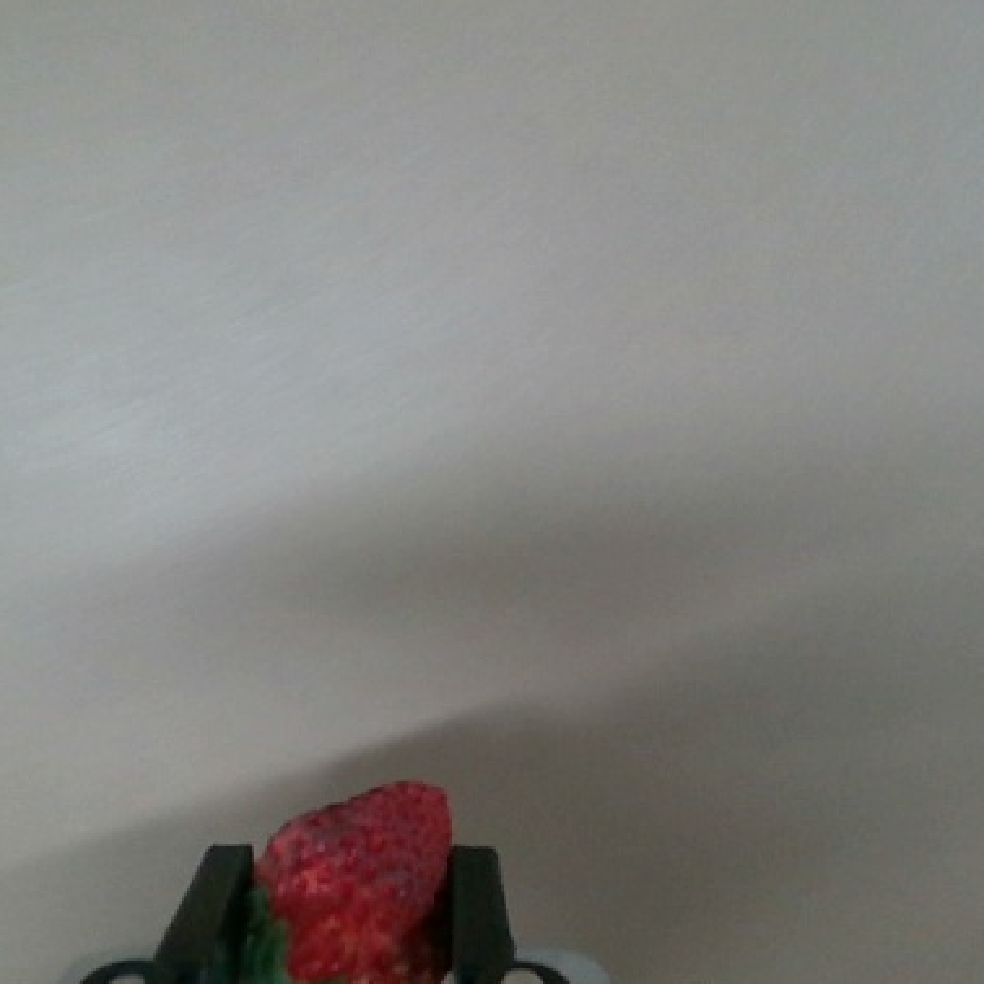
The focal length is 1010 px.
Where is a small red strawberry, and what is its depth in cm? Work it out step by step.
Position in the image: (346, 943)
Opposite edges: (253, 910), (446, 915)
Size in pixels = √((446 - 253)² + (915 - 910)²) = 193 px
Physical size ≈ 2.7 cm
Distance from the camera = focal length × physical size / size in pixels = 1010 × 2.7 / 193 = 14.1 cm
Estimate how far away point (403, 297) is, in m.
0.21
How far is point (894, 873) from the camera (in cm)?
22.7
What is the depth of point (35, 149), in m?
0.21
